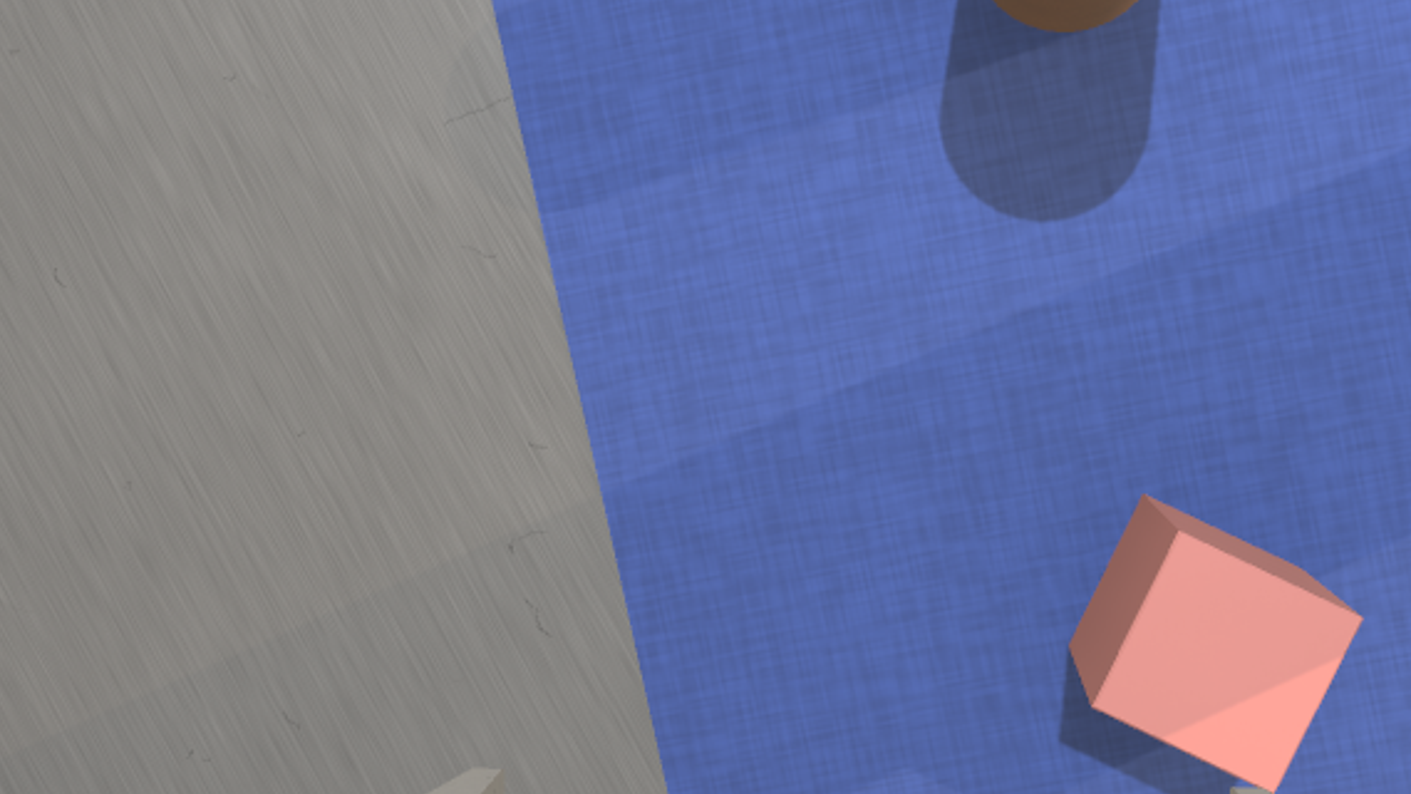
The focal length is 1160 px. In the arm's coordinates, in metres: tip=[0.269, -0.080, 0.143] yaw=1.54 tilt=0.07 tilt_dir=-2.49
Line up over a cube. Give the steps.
Cube: pixel (1211, 643)
Spot straight below the gripper: (885, 624)
Gap right in the image ≈ 0.058 m
Gap up in the image ≈ 0.010 m
Image right, in the arm's axes = (cos(yaw), sin(yaw)) = (cos(1.54), sin(1.54)) = (0.031, 1.000)
Image up, in the arm's axes = (-sin(yaw), cos(yaw)) = (-1.000, 0.031)
Move = gap right × image right + gap up × image up = 0.058 × (0.031, 1.000) + 0.010 × (-1.000, 0.031) = (-0.008, 0.058) m
Goal = tip + move = (0.269, -0.080) + (-0.008, 0.058) = (0.261, -0.022) m
Distance to move = √((-0.008)² + 0.058²) = 0.059 m
Already lined up (within 0.02 m)? 0.059 ≥ 0.02, so no
